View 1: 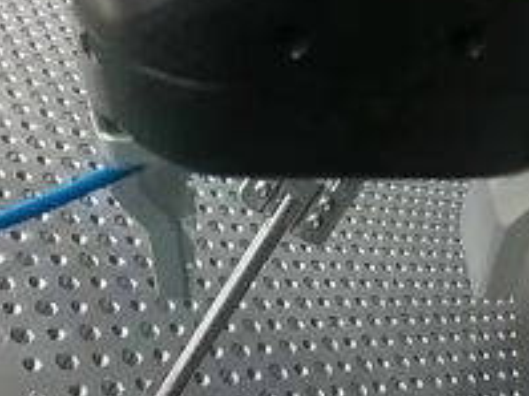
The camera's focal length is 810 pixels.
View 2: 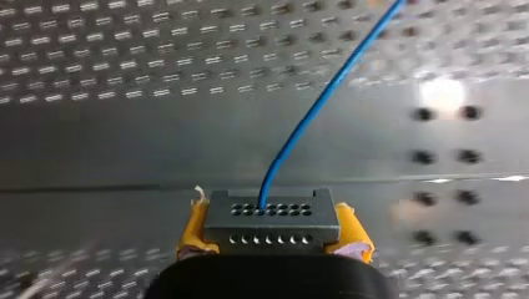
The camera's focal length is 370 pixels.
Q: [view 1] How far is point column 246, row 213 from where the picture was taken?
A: Approximately 18.1 inches.
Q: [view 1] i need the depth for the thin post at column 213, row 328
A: Roughly 11.1 inches.
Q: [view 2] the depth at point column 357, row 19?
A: Point column 357, row 19 sits about 9.6 inches away.
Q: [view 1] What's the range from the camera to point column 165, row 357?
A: Depth: 13.3 inches.
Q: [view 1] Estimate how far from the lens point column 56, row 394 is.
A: It's roughly 11.6 inches from the lens.
